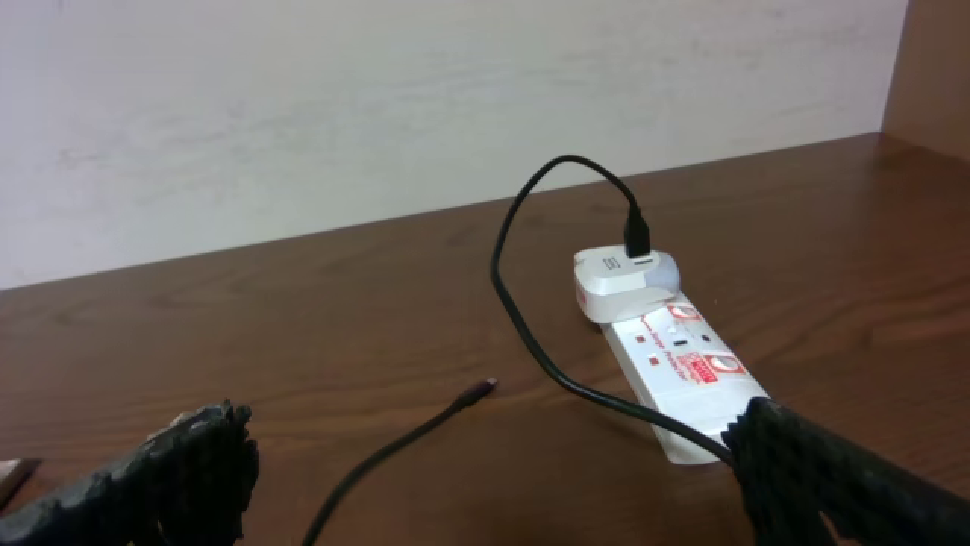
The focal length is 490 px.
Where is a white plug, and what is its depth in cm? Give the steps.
Location: (625, 287)
Edges: (578, 289), (678, 274)
Apparent size = √((678 − 578)² + (289 − 274)²) = 101 px
Actual size ≈ 6.9 cm
Depth = focal length × actual size / apparent size = 490 × 6.9 / 101 = 33.5 cm
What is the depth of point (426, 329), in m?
0.412
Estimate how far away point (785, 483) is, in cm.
8.3
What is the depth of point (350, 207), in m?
0.601
